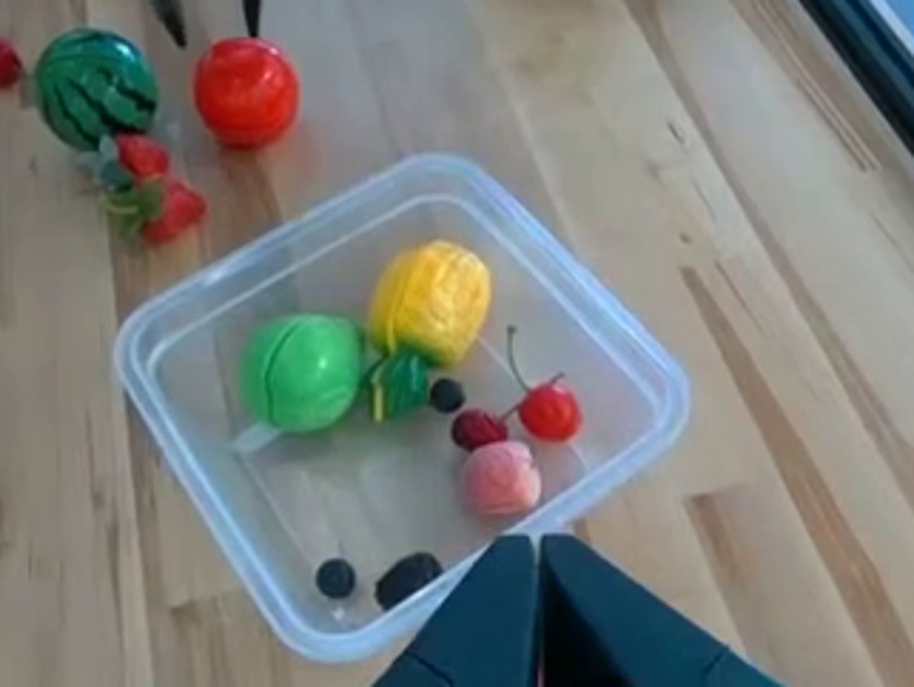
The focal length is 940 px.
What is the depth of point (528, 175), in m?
0.474
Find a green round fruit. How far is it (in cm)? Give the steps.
Pixel: (92, 75)
Edges: (41, 105), (148, 65)
Apparent size = sqrt((148 - 41)**2 + (105 - 65)**2) = 114 px
True size ~ 5.5 cm
Depth = focal length * true size / apparent size = 940 * 5.5 / 114 = 45.4 cm
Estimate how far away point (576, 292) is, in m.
0.437
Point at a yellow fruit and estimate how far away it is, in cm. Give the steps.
Pixel: (428, 309)
Edges: (376, 286), (486, 315)
Apparent size = sqrt((486 - 376)**2 + (315 - 286)**2) = 114 px
True size ~ 4.9 cm
Depth = focal length * true size / apparent size = 940 * 4.9 / 114 = 40.4 cm
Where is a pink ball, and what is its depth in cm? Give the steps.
Pixel: (499, 468)
Edges: (462, 478), (539, 478)
Apparent size = 539 - 462 = 77 px
True size ~ 3.1 cm
Depth = focal length * true size / apparent size = 940 * 3.1 / 77 = 37.8 cm
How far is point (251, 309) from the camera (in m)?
0.441
